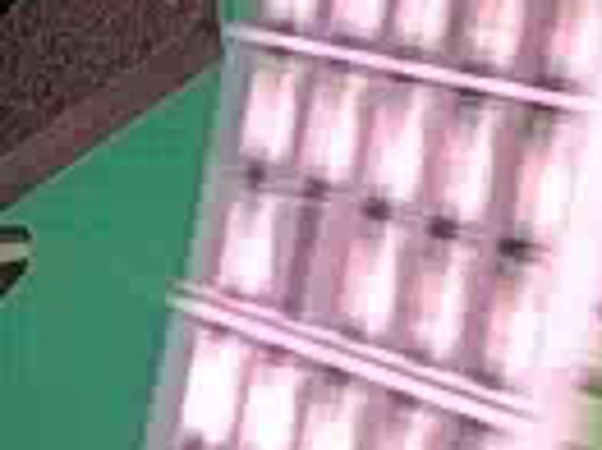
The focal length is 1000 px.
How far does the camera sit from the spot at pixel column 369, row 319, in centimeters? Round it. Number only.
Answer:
56
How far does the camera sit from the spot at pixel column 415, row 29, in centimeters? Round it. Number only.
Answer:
54
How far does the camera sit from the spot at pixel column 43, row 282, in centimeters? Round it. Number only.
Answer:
53
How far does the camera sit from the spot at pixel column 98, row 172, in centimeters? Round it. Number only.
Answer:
54
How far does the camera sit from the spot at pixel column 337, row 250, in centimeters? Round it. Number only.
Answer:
57
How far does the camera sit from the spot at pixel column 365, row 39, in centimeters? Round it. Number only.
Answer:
55
